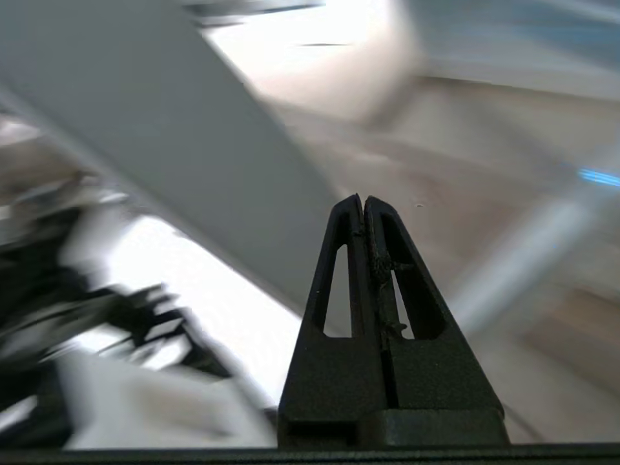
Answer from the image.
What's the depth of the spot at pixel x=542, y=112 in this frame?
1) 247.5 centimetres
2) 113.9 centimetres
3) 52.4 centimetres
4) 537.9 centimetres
3
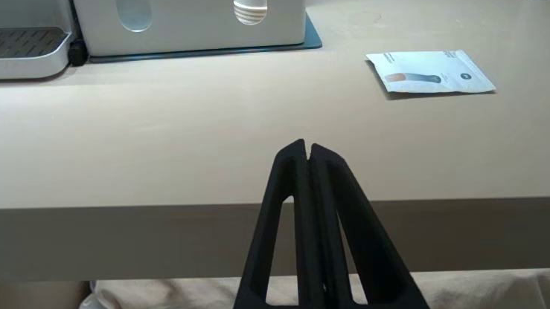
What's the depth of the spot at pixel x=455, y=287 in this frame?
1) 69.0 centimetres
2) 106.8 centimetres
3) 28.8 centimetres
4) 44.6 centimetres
1
